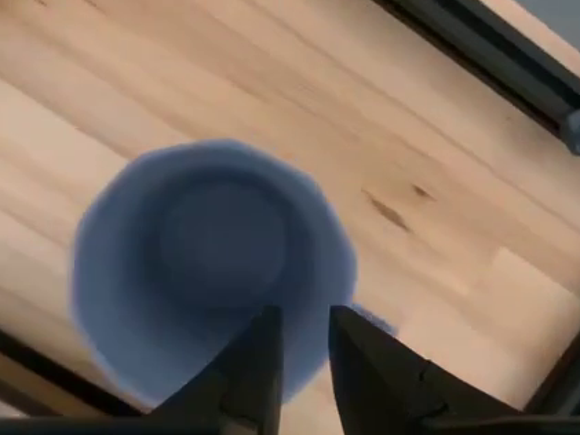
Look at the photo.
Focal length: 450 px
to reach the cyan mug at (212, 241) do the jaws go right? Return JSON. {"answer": false}
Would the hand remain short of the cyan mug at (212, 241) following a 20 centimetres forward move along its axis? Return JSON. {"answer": false}
